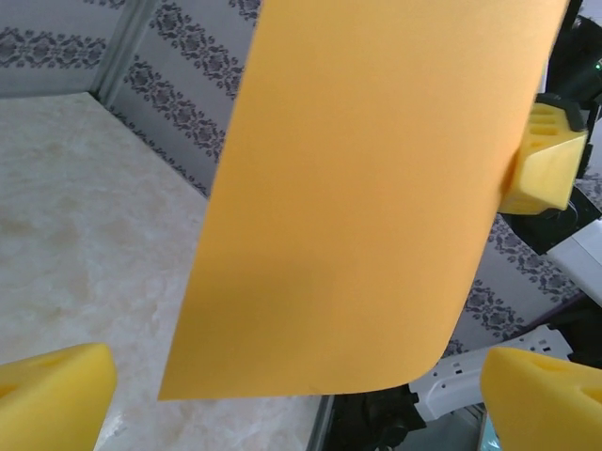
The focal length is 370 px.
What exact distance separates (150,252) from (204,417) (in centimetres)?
25.3

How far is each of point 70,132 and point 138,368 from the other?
0.431 metres

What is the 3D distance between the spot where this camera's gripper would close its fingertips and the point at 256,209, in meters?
0.041

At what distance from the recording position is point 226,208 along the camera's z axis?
9.2 cm

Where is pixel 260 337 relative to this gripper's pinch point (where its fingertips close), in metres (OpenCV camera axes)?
(-0.011, -0.002, 0.016)

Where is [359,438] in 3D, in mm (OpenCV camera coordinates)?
(89, 287, 502)

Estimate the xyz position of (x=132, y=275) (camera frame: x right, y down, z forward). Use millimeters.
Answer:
(-228, 66, 516)

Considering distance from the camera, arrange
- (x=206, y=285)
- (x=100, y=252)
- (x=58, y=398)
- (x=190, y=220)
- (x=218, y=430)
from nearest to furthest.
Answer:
(x=58, y=398)
(x=206, y=285)
(x=218, y=430)
(x=100, y=252)
(x=190, y=220)

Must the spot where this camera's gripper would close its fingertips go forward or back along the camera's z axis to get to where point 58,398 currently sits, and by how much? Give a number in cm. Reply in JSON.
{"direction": "back", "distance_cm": 2.0}

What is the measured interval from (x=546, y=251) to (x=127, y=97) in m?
0.795

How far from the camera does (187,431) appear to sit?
42.2 cm

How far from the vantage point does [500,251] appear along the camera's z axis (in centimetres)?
70.2

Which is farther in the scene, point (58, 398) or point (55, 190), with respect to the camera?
point (55, 190)

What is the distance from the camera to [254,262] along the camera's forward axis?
3.94 inches

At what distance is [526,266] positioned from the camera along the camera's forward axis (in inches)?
27.56

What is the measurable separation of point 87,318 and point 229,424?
216mm

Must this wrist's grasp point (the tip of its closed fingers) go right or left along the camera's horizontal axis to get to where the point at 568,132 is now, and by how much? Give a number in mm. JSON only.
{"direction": "right", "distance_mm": 108}

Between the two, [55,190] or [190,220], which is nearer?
[55,190]

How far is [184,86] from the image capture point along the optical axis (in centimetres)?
74.7

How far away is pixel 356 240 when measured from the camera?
0.113 metres

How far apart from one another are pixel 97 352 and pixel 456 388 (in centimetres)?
47.0

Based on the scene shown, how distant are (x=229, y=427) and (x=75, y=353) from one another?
43.5 cm

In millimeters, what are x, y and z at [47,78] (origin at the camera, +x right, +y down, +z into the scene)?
(-454, -276, 671)

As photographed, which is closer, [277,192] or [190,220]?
[277,192]

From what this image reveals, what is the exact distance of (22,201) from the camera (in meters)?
0.483

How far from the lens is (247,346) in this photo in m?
0.109

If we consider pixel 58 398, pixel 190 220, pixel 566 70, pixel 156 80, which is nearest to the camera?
pixel 58 398
